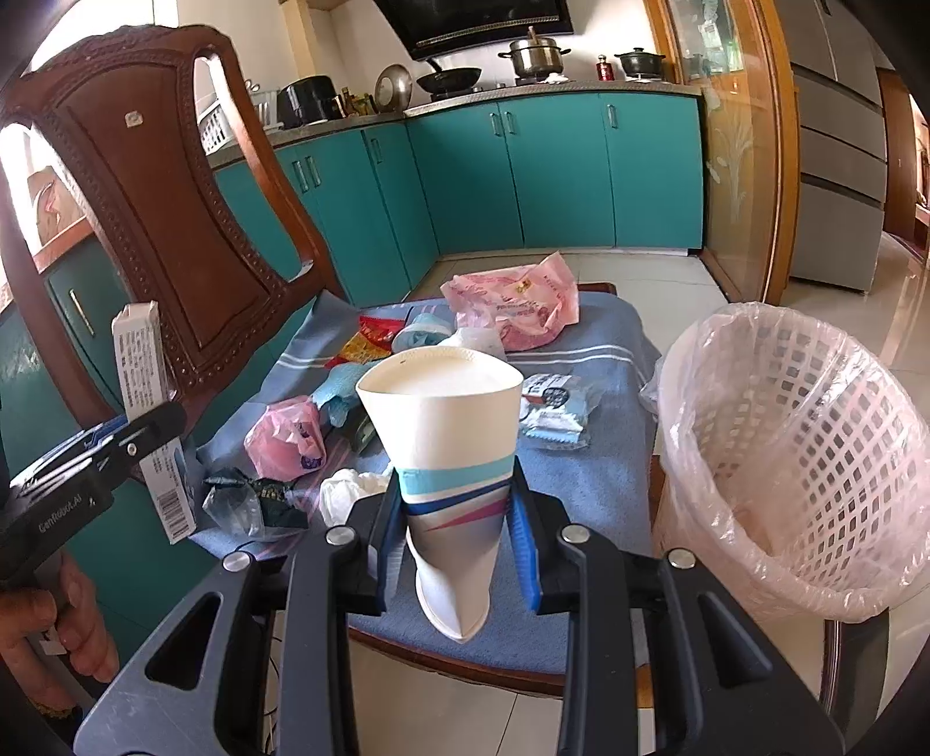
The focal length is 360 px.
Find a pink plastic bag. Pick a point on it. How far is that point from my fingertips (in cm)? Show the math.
Where the fingertips would meet: at (463, 476), depth ≈ 12.9 cm
Pink plastic bag: at (512, 309), depth ≈ 34.1 cm
Ahead = object depth − fingertip depth = 34.1 − 12.9 = 21.2 cm
Right of the fingertips ≈ 4.9 cm
Down from the fingertips ≈ -10.3 cm
Total distance = √(ahead² + right² + down²) = √(21.2² + 4.9² + (-10.3)²) = 24.1 cm
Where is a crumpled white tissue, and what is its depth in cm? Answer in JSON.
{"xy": [343, 495], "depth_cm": 20.6}
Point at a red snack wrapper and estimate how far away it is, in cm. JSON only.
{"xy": [367, 343], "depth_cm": 39.6}
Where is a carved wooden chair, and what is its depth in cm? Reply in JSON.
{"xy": [175, 233], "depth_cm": 27.4}
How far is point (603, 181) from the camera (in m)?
1.24
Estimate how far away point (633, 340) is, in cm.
32.4
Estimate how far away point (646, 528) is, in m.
0.19
